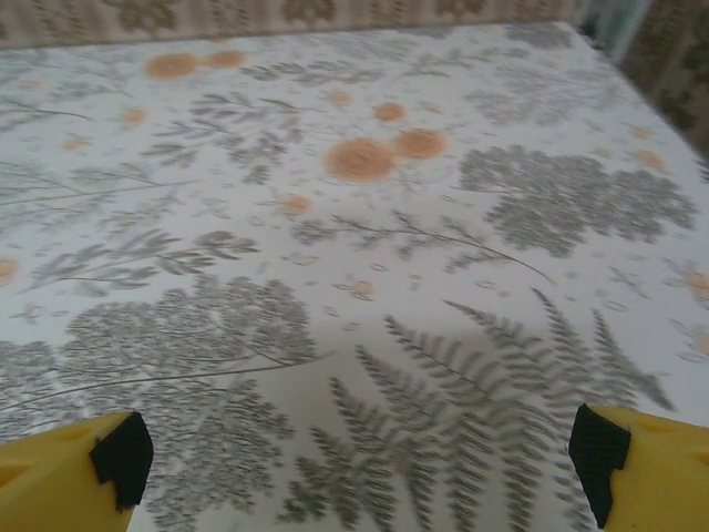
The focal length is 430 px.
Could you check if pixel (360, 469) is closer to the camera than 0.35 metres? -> yes
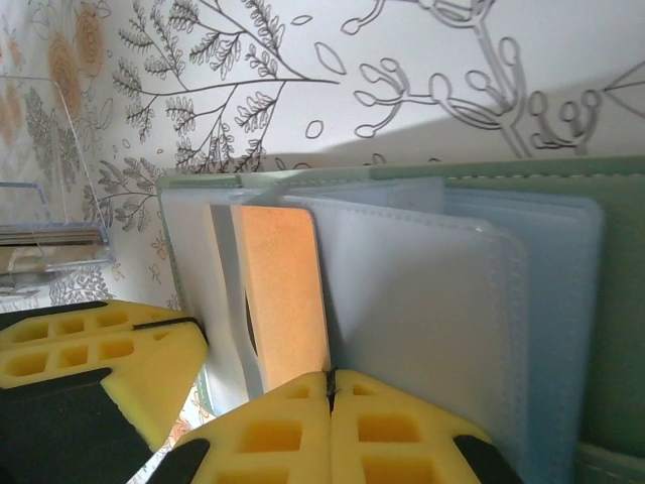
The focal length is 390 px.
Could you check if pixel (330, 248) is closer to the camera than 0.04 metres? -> no
